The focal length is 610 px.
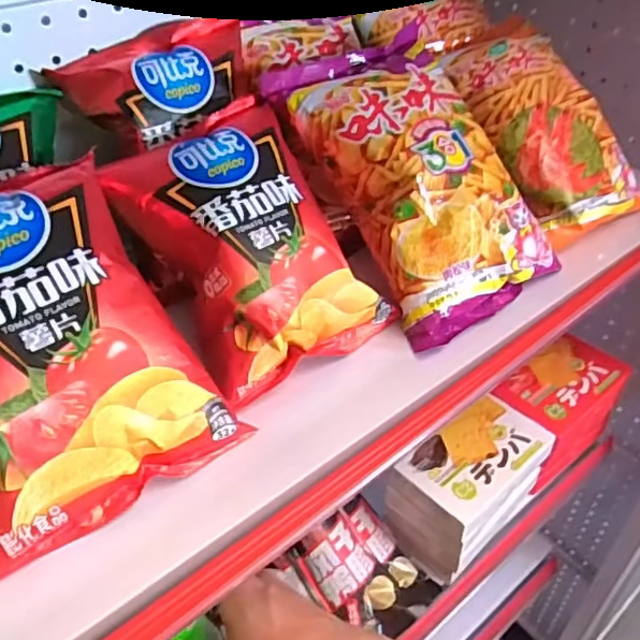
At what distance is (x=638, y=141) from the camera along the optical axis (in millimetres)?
656

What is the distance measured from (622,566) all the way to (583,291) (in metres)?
0.634

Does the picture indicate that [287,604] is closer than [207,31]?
Yes

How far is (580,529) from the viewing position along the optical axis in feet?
3.124

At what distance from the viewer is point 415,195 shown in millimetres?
396

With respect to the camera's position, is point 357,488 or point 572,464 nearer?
point 357,488

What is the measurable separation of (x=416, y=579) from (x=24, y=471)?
44.0cm

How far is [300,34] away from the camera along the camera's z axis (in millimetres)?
469

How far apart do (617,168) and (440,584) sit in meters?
0.416

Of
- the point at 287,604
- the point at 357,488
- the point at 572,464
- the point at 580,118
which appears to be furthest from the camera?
the point at 572,464

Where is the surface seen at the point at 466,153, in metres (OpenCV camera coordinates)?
(0.100, -0.113, 0.414)

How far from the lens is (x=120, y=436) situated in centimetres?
29.3

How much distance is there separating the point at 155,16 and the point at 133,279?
22.3cm

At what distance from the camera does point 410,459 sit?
581 millimetres

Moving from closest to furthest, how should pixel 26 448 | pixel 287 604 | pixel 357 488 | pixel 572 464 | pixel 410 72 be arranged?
pixel 26 448
pixel 357 488
pixel 287 604
pixel 410 72
pixel 572 464

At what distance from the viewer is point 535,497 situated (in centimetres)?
67.0

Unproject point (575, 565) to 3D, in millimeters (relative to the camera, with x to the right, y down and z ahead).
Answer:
(411, 396, 983)

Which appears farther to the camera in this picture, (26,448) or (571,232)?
(571,232)

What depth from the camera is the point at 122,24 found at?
16.66 inches

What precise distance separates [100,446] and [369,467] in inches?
5.57

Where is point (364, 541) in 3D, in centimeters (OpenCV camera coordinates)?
(4.3, 21.6, 59.4)

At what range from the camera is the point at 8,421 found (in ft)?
0.895

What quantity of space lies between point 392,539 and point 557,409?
0.214 m
